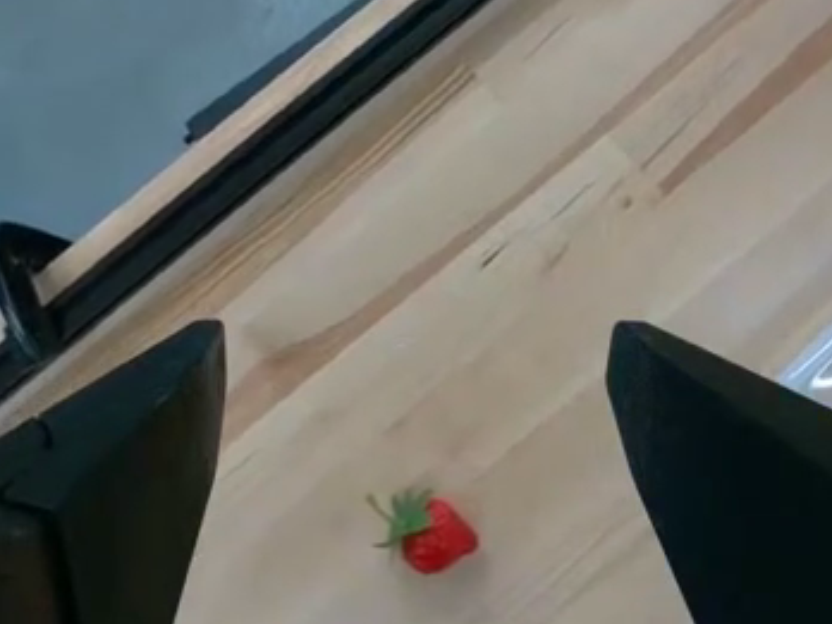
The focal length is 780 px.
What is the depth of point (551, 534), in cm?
36.1
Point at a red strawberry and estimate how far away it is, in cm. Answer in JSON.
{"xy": [431, 531], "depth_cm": 34.5}
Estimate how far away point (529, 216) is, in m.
0.394
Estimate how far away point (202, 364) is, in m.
0.090
